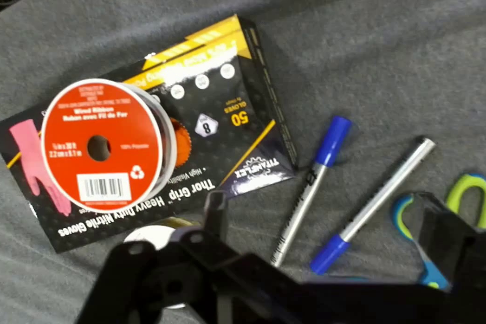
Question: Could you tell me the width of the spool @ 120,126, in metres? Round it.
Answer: 0.10 metres

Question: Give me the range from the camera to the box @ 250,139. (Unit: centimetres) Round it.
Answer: 27 centimetres

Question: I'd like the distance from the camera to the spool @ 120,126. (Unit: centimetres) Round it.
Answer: 25 centimetres

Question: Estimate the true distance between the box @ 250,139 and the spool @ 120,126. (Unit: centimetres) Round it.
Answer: 10 centimetres

